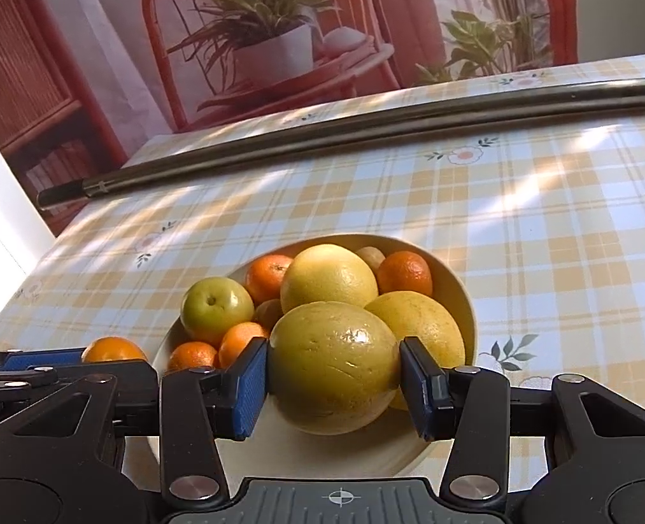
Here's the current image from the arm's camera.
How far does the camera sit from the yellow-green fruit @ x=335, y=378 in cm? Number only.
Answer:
12.8
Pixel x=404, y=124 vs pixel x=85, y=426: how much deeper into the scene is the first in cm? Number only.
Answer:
37.8
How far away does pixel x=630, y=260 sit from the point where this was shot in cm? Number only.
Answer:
25.6
